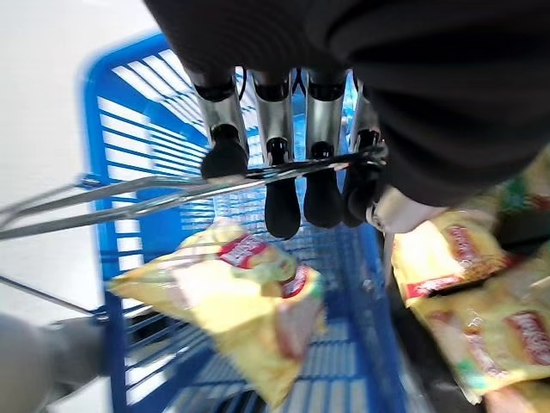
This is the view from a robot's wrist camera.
the depth at the spot at (202, 165), in centimetres? Tell me briefly.
11.4 cm.
How far into the scene is the spot at (210, 111), counting from the camera, in centimetres? Answer in a sentence.
The depth is 11.2 cm.
Pick the farther one: the spot at (284, 154) or the spot at (161, 67). Answer in a sentence.
I think the spot at (161, 67).
Tell me which of the spot at (365, 158) and the spot at (400, 217) sits nearer to the lens. Tell me briefly.
Should be the spot at (400, 217).
